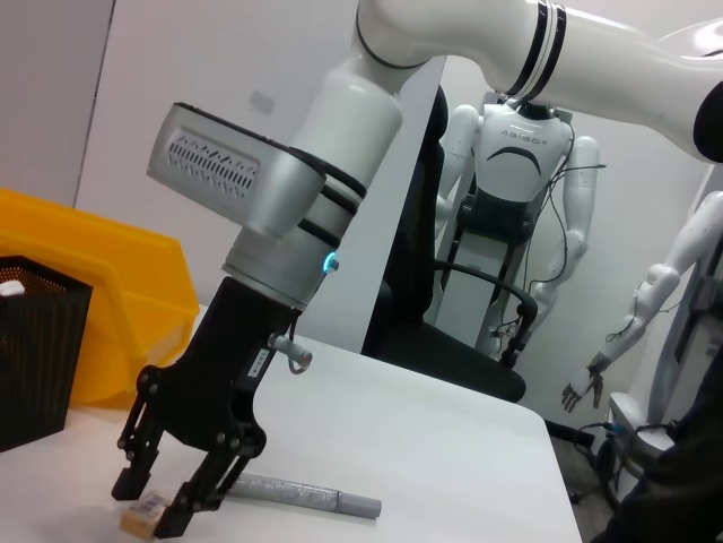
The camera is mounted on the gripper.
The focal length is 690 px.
estimated depth of the eraser located at (145, 515) ... 40.5 centimetres
depth of pixel (606, 491) ... 262.8 centimetres
pixel (29, 50) to pixel (151, 325) depth separation ... 12.5 centimetres
range pixel (29, 50) to the eraser located at (145, 515) ... 56.9 centimetres
range pixel (332, 518) to pixel (606, 491) ... 244.6 centimetres
